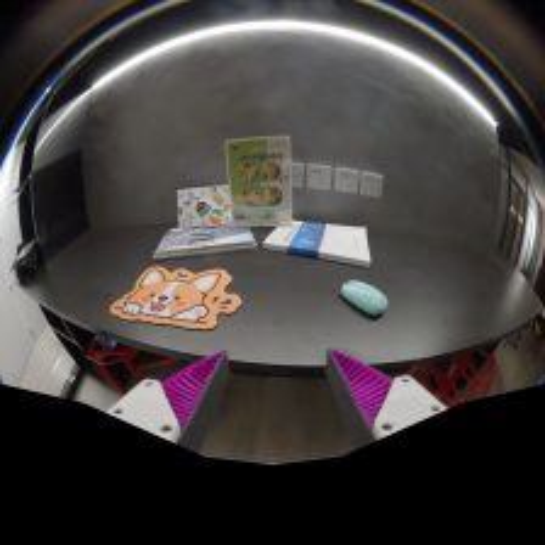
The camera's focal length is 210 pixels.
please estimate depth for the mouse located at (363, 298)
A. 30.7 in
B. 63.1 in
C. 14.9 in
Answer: C. 14.9 in
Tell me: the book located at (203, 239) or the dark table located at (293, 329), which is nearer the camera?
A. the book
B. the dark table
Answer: B. the dark table
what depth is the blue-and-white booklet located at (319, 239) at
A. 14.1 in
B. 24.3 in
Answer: B. 24.3 in
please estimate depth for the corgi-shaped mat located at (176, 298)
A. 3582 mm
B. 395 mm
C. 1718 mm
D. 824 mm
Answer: B. 395 mm
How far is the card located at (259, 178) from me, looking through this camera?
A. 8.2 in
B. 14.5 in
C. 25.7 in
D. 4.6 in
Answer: C. 25.7 in
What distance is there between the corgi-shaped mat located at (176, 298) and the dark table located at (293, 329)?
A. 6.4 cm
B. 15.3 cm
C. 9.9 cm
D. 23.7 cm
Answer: D. 23.7 cm
